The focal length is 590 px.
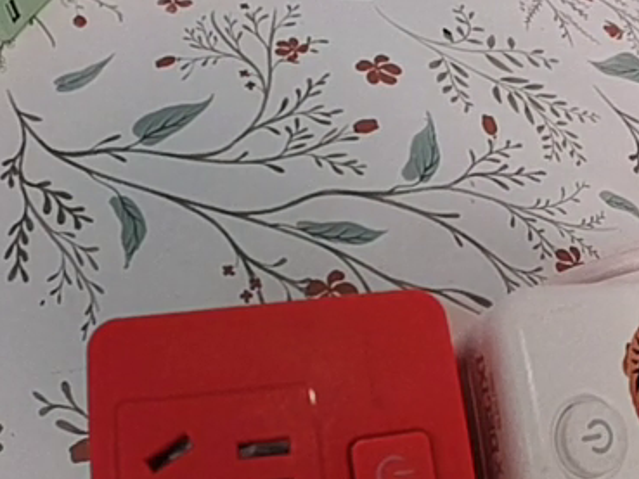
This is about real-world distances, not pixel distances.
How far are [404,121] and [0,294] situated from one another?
157mm

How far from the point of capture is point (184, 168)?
0.666 ft

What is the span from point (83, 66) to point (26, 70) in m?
0.026

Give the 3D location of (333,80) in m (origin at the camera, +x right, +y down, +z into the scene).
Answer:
(0.006, -0.062, 0.225)

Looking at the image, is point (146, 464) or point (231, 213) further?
point (231, 213)

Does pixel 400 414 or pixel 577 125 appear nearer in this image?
pixel 400 414

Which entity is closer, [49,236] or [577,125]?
[49,236]

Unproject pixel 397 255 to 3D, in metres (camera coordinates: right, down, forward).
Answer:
(0.026, 0.005, 0.195)

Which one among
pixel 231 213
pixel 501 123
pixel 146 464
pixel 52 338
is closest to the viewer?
pixel 146 464

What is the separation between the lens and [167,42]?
22.8 cm

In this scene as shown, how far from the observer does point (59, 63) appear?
0.725 feet

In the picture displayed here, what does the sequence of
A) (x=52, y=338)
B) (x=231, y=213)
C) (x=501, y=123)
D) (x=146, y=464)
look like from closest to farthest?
(x=146, y=464)
(x=52, y=338)
(x=231, y=213)
(x=501, y=123)

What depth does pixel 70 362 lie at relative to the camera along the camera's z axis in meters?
0.171

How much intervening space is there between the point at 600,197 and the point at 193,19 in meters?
0.179

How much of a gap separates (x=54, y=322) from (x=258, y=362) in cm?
11.7

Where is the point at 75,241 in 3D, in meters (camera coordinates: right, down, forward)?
(-0.082, -0.001, 0.188)

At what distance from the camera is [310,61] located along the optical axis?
228mm

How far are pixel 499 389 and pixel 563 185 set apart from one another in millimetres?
144

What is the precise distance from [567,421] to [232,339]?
0.183ft

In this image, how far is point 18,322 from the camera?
175 millimetres

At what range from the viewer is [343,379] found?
88mm

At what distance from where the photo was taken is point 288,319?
9.1cm

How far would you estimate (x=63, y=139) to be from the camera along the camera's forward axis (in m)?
0.205
